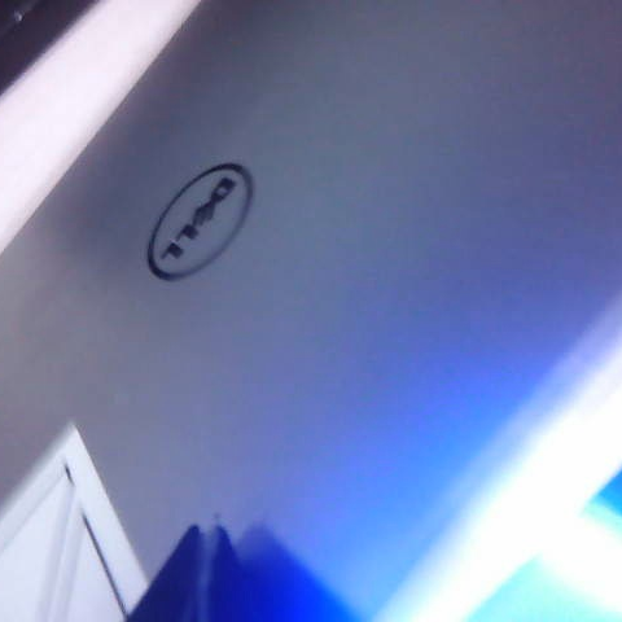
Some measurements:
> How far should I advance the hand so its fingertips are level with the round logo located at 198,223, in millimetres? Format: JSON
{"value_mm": 89}
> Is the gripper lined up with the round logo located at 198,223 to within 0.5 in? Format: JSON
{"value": false}
